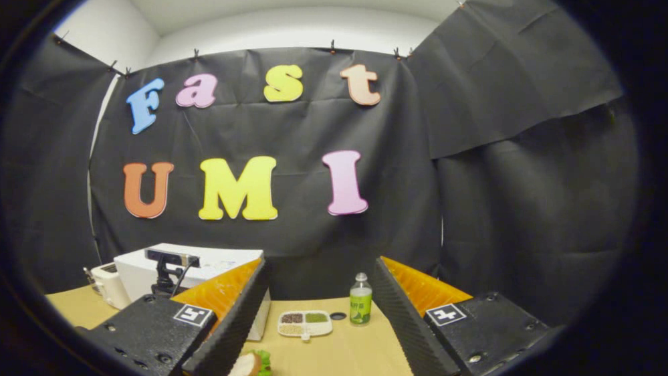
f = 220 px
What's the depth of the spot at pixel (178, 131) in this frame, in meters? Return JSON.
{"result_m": 0.783}
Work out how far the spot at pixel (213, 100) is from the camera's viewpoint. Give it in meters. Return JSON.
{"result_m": 0.839}
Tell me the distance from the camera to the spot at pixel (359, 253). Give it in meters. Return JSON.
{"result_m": 0.815}
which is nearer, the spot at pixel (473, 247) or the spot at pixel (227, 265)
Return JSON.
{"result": "spot at pixel (227, 265)"}
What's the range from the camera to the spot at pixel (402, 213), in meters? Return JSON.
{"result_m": 0.844}
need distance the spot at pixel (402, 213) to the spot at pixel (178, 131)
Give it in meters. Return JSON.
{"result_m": 1.093}
